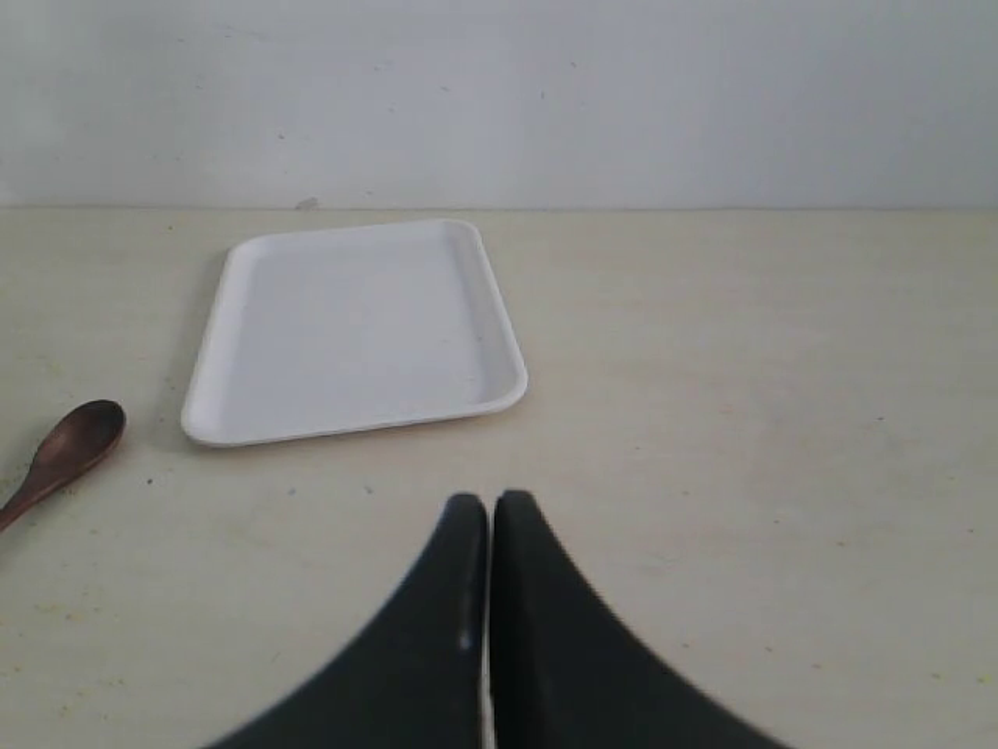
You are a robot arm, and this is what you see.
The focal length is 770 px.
tool tip to the tray at (359, 328) along axis - 0.390 m
forward gap from the gripper tips along the tool axis to the spoon at (84, 437) - 0.273 m
lateral correction for the spoon at (84, 437) - left
